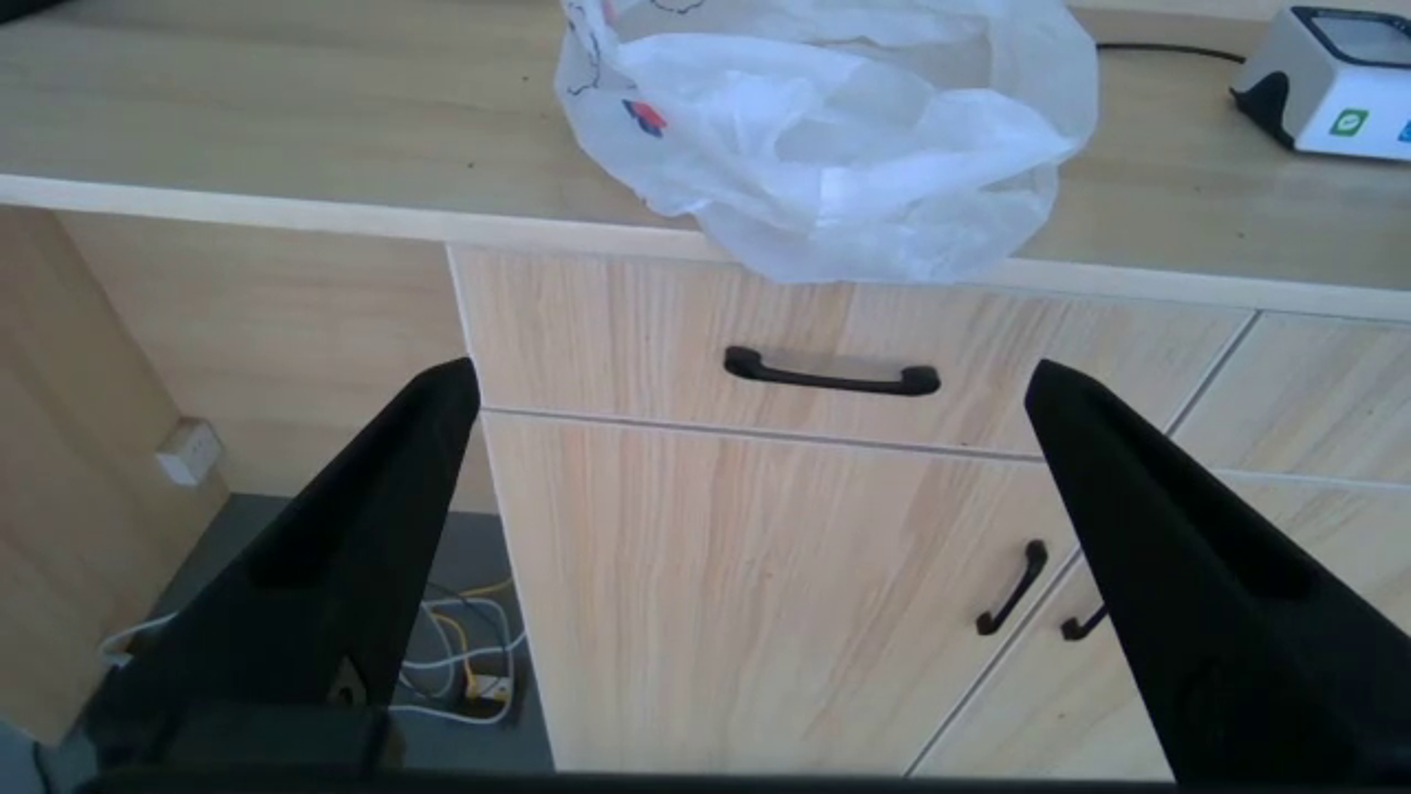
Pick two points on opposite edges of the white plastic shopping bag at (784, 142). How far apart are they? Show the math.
Real size ≈ 23.8 cm
Edges: (578, 142), (1088, 142)
Size in the image = 1088 - 578 = 510 px
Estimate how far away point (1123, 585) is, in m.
0.10
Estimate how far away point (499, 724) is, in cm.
107.4
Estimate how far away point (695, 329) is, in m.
0.42
